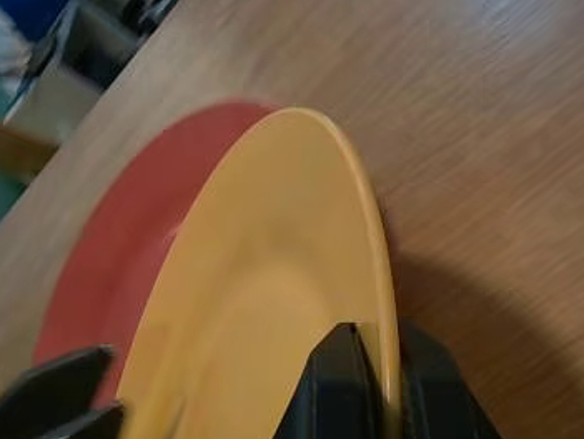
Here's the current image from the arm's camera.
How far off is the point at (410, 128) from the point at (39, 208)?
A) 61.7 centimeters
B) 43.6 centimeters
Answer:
B
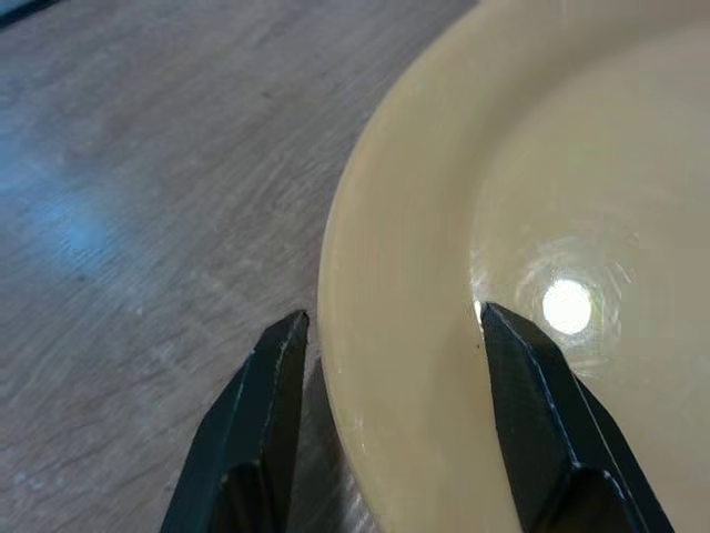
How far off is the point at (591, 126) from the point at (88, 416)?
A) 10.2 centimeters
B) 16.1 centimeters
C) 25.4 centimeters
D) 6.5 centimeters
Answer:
B
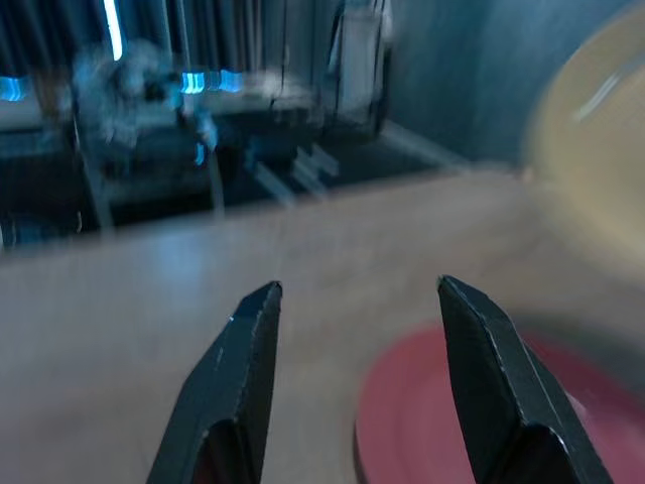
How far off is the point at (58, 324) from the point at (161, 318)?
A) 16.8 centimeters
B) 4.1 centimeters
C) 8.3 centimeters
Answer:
C
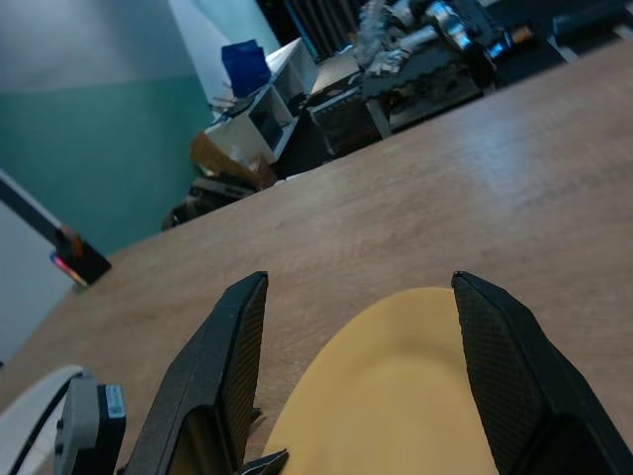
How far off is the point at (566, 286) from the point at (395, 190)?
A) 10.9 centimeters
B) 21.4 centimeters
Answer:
B
